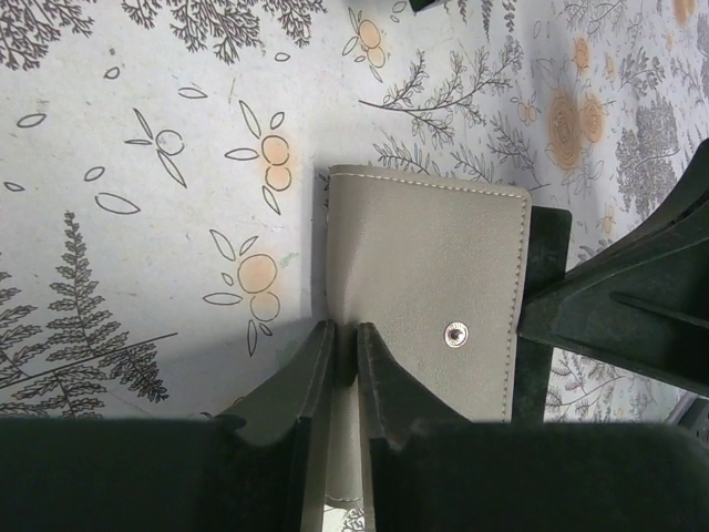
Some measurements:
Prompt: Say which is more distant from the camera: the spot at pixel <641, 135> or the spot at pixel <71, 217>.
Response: The spot at pixel <641, 135>

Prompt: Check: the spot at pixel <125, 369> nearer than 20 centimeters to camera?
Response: Yes

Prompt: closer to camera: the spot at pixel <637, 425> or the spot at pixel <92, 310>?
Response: The spot at pixel <637, 425>

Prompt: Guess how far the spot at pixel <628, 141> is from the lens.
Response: 33.6 centimeters

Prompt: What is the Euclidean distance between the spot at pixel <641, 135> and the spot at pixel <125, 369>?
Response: 38.6 centimeters

